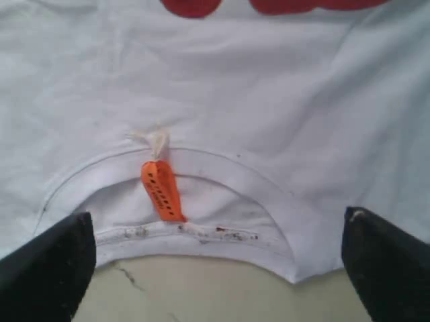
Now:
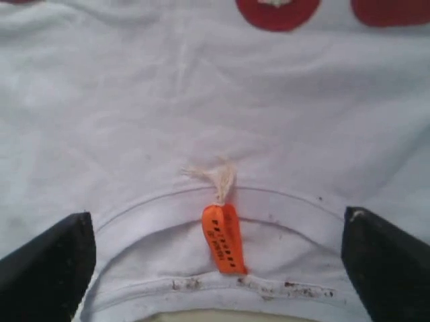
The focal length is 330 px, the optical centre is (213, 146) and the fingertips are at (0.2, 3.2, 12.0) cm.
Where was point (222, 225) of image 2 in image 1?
[156, 178]
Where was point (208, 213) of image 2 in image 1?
[145, 168]
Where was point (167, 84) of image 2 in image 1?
[107, 62]
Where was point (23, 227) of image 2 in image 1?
out of view
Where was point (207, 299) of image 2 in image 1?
[154, 245]
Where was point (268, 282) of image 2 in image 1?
[203, 228]
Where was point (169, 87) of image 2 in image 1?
[109, 64]
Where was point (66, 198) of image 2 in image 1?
[30, 161]
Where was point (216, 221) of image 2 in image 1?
[151, 174]
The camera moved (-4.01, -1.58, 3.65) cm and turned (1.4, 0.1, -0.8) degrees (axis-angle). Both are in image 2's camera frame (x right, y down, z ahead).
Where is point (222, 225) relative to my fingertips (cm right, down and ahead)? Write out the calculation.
Same point in image 1: (156, 178)
Lens distortion: small
Without the rotation = (156, 178) rotated by (-1.4, -0.1, 0.8) degrees = (155, 185)
Disparity in x = 155 - 222 = -67 px
Pixels from centre = 155 - 213 = -58 px
Depth = (focal length * move right - pixels from centre * move ahead) / disparity = (330 * (-4.01) - (-58) * 3.65) / (-67) = (-1323.3 - (-211.7)) / (-67) = -1111.6 / (-67) = 16.6 cm
Right of the camera = (x - centre x) * depth / focal length = (222 - 213) * 16.6 / 330 = 0.5 cm
Down from the camera = (y - centre y) * depth / focal length = (225 - 146) * 16.6 / 330 = 4.0 cm
Offset = (right, down, depth) - fingertips = (0.5, 4.0, 16.6) - (0.2, 3.2, 12.0) = (0.3, 0.8, 4.6) cm
Is that point where the fingertips would close? no
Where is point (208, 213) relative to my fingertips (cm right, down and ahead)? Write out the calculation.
Same point in image 1: (145, 168)
Lens distortion: small
Without the rotation = (145, 168) rotated by (-1.4, -0.1, 0.8) degrees = (144, 175)
Disparity in x = 144 - 208 = -64 px
Pixels from centre = 144 - 213 = -69 px
Depth = (focal length * move right - pixels from centre * move ahead) / disparity = (330 * (-4.01) - (-69) * 3.65) / (-64) = (-1323.3 - (-251.85)) / (-64) = -1071.45 / (-64) = 16.7 cm
Right of the camera = (x - centre x) * depth / focal length = (208 - 213) * 16.7 / 330 = -0.3 cm
Down from the camera = (y - centre y) * depth / focal length = (213 - 146) * 16.7 / 330 = 3.4 cm
Offset = (right, down, depth) - fingertips = (-0.3, 3.4, 16.7) - (0.2, 3.2, 12.0) = (-0.5, 0.2, 4.7) cm
Is that point where the fingertips would close? no
